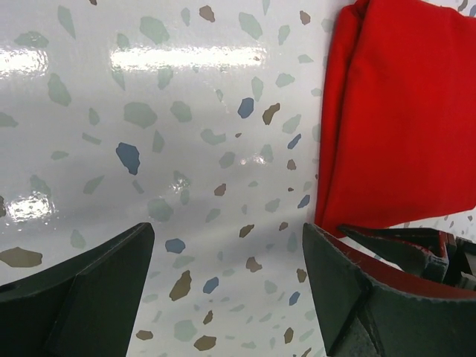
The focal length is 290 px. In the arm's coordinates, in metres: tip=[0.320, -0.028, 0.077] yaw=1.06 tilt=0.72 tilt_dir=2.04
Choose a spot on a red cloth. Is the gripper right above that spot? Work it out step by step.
Red cloth: at (397, 163)
Going straight down, the gripper lands at: (187, 191)
Offset right in the picture ≈ 0.202 m
Offset up in the picture ≈ 0.007 m
Picture right, in the arm's axes = (cos(yaw), sin(yaw)) = (cos(1.06), sin(1.06)) = (0.489, 0.872)
Picture up, in the arm's axes = (-sin(yaw), cos(yaw)) = (-0.872, 0.489)
Move = offset right × picture right + offset up × picture up = 0.202 × (0.489, 0.872) + 0.007 × (-0.872, 0.489) = (0.093, 0.180) m
New position = tip + move = (0.320, -0.028) + (0.093, 0.180) = (0.413, 0.152) m
Length of the move = √(0.093² + 0.180²) = 0.203 m
Lined up (within 0.02 m)? 0.203 ≥ 0.02, so no
